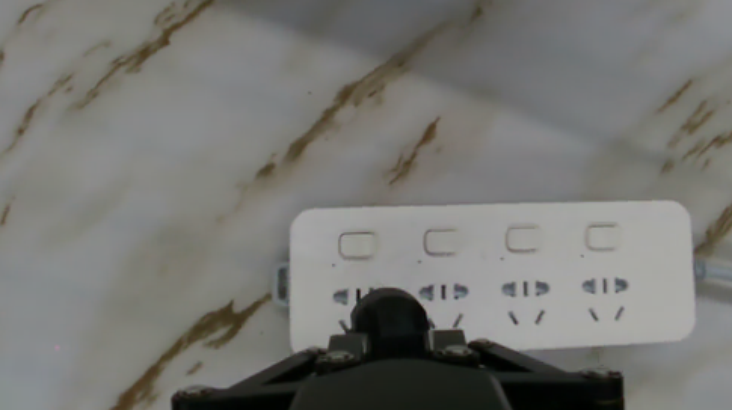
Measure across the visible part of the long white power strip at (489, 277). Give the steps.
Physical span ≈ 20.6 cm
Endpoints: (291, 281), (694, 273)
Span in pixels = √((694 - 291)² + (281 - 273)²) = 403 px
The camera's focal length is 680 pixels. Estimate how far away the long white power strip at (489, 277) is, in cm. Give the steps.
Depth = focal length × physical span / span in pixels = 680 × 20.6 / 403 = 34.8 cm
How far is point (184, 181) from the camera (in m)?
0.346
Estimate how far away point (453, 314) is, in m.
0.334
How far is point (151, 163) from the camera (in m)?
0.344
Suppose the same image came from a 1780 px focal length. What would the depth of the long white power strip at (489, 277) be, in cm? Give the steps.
Depth = focal length × physical span / span in pixels = 1780 × 20.6 / 403 = 91.0 cm
